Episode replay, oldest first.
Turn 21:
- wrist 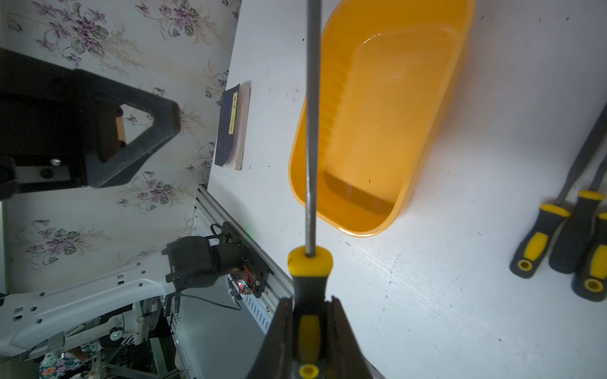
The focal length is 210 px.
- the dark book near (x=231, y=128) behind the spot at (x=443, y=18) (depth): 10.8 inches
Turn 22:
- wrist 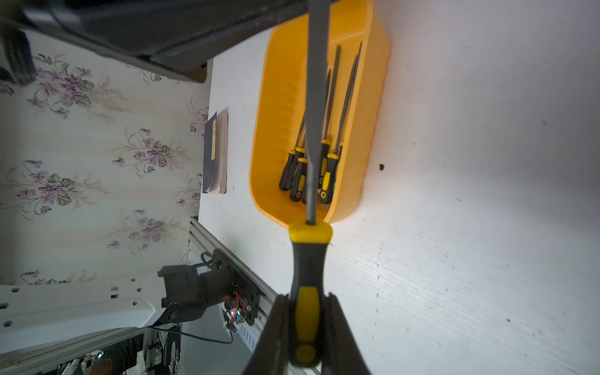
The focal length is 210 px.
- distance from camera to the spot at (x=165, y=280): 14.3 inches
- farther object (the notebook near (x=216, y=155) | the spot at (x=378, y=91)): The notebook near (x=216, y=155)
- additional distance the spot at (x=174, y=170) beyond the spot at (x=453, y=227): 16.9 inches
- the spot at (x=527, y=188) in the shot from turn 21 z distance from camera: 7.3 inches
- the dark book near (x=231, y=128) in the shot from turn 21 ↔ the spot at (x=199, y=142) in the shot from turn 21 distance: 7.7 inches
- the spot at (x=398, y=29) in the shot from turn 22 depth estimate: 8.7 inches
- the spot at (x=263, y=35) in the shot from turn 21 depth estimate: 17.9 inches
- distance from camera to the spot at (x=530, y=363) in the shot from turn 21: 7.1 inches
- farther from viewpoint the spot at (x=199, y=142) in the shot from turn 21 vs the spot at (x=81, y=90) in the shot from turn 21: The spot at (x=199, y=142) in the shot from turn 21
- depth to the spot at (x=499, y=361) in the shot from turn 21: 7.7 inches
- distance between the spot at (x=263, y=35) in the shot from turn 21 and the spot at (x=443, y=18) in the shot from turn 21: 14.0 inches
